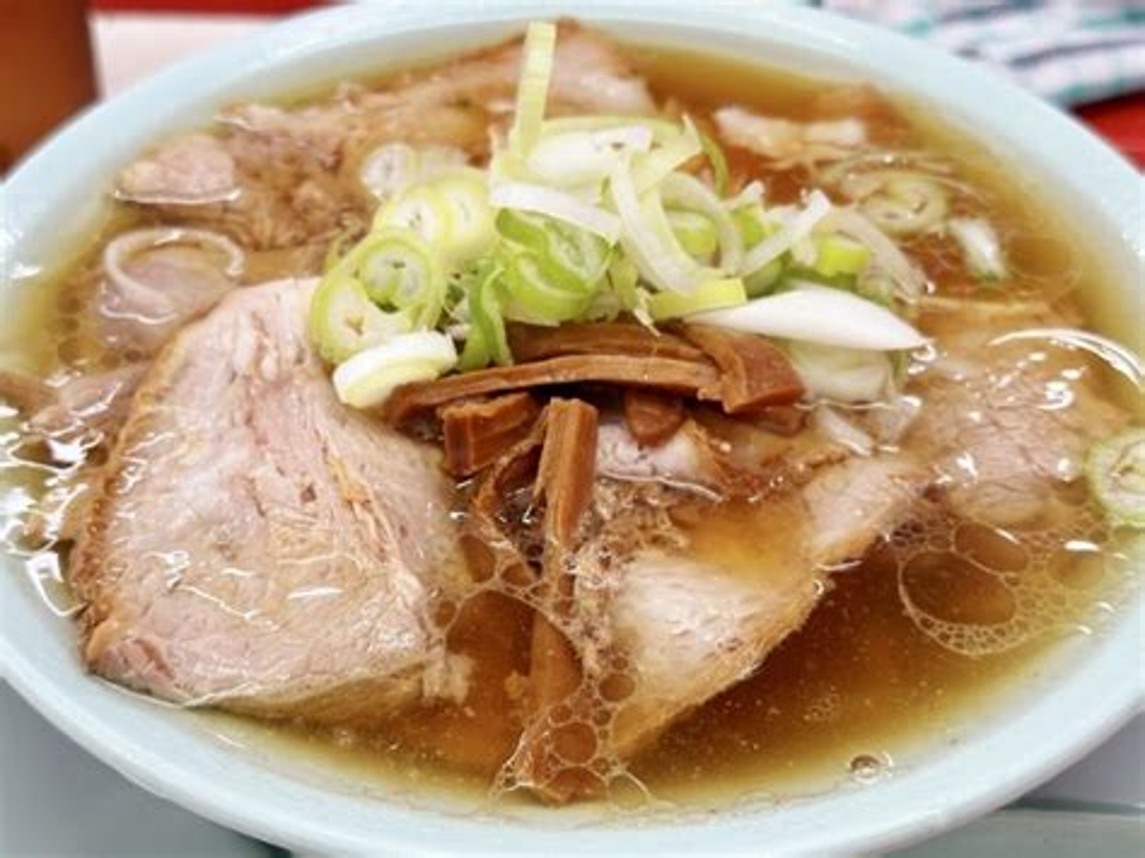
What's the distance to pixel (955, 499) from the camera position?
35.1 cm
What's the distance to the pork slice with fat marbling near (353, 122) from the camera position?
42.8 cm
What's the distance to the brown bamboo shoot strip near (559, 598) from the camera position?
32.8 cm
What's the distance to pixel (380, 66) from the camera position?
45.5 cm
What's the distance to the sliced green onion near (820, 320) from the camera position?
35.3 cm
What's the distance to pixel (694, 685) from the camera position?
32.0 cm
